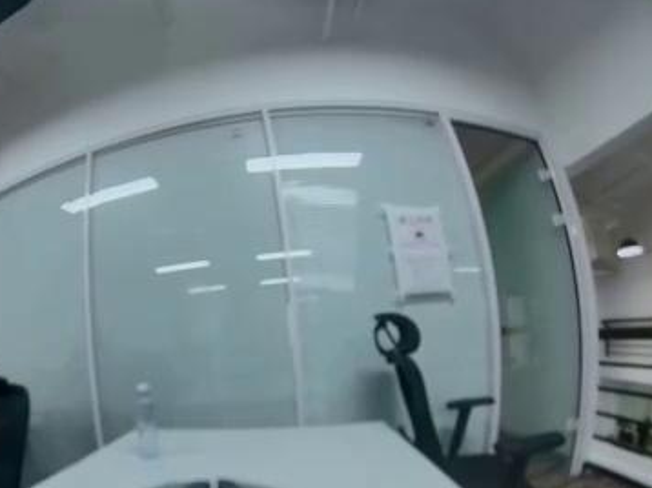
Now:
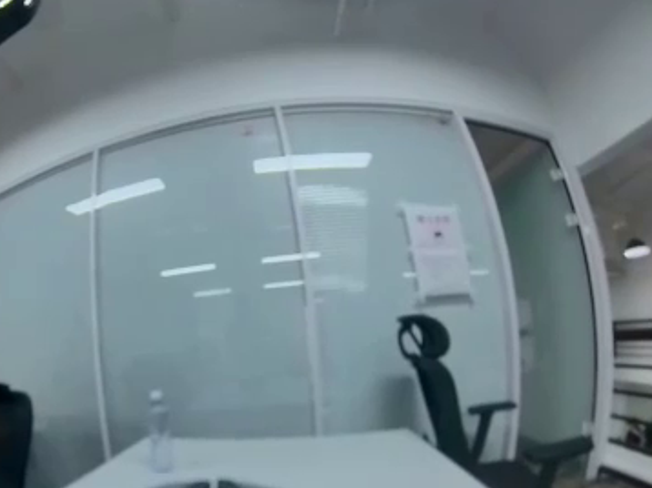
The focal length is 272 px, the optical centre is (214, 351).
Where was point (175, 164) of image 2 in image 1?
[167, 165]
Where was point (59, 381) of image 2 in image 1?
[54, 375]
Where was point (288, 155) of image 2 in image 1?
[274, 156]
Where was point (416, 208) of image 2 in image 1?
[398, 209]
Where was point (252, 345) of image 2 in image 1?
[237, 340]
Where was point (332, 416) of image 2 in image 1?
[313, 409]
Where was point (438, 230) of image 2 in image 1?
[419, 230]
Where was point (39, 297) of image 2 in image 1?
[35, 294]
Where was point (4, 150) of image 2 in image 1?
[0, 149]
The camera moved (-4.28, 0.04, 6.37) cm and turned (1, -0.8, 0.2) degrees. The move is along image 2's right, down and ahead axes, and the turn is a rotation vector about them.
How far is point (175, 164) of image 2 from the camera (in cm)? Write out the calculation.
In image 1: (167, 165)
Lens distortion: too large to triangulate
Depth by eye: about 129.8 cm
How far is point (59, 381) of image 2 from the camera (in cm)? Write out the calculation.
In image 1: (54, 375)
Lens distortion: too large to triangulate
Depth by eye: about 145.3 cm
